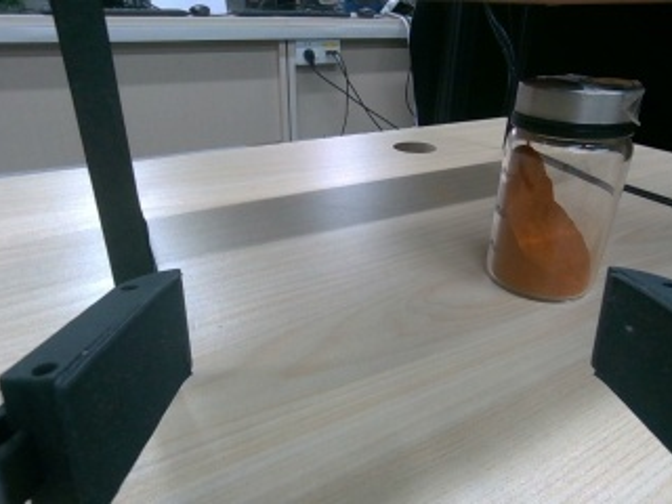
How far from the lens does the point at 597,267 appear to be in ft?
0.782

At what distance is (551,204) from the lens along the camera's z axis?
21.7cm

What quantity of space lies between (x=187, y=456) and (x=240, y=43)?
1.415m

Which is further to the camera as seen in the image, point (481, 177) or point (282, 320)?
point (481, 177)

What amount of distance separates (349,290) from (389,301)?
0.076ft

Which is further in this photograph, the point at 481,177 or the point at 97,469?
the point at 481,177

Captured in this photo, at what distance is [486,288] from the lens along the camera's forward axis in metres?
0.248

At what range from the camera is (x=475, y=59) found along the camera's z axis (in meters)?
1.336

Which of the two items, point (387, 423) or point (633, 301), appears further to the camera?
point (387, 423)

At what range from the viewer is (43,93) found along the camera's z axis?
1.196m

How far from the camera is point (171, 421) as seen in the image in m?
0.171

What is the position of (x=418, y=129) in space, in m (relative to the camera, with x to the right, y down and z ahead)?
(0.106, -0.156, 0.575)

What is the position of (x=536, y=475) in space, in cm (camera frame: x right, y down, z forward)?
(6.6, 7.4, 14.7)

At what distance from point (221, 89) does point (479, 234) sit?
4.159 feet

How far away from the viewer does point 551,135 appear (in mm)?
204

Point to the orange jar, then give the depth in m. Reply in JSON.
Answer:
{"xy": [561, 190], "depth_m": 0.212}

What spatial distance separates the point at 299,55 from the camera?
146.8 cm

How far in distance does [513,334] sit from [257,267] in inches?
5.71
